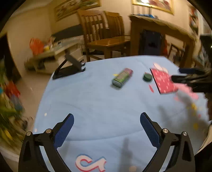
Operator: which is deeper the black phone stand at (70, 69) or the dark green cap at (147, 77)
Robot: The black phone stand, by depth.
Operator: Depth of the light blue tablecloth at (92, 103) from the viewer?
Robot: The depth is 20.1 cm.
Operator: Which of these two is further from the camera: the spot at pixel (75, 74), the spot at pixel (134, 113)?
Robot: The spot at pixel (75, 74), I'd say.
Operator: Tell me the distance from the viewpoint to the spot at pixel (149, 104).
Robot: I'd estimate 18.4 cm.
Operator: distance camera the spot at pixel (139, 145)
Robot: Approximately 12.0 cm.
Operator: Where along the depth axis is the spot at pixel (95, 53), counting from the camera?
Robot: About 163.7 cm.
